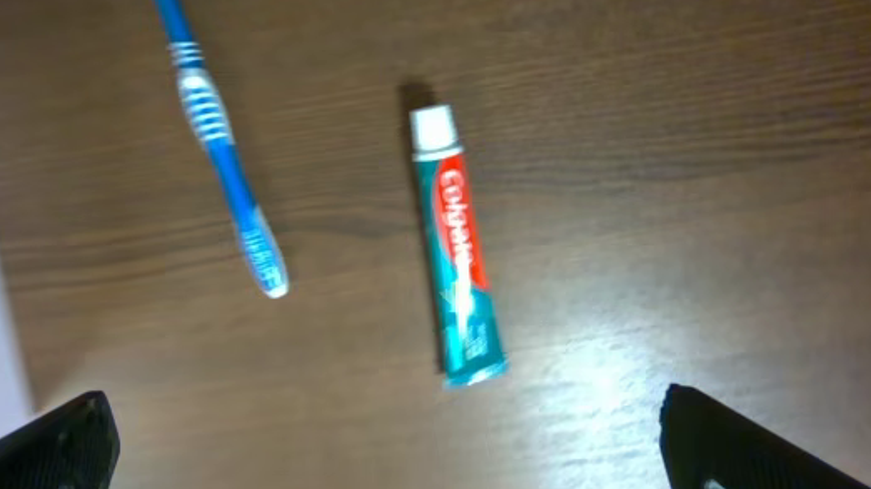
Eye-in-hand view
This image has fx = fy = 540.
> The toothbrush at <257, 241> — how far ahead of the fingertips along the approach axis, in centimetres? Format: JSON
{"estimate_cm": 16.6}
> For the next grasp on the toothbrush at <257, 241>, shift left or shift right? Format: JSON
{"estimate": "left"}
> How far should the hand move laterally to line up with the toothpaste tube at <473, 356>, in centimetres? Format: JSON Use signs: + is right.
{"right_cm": 5.0}
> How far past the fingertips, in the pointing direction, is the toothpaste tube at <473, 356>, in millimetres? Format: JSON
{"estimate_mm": 152}
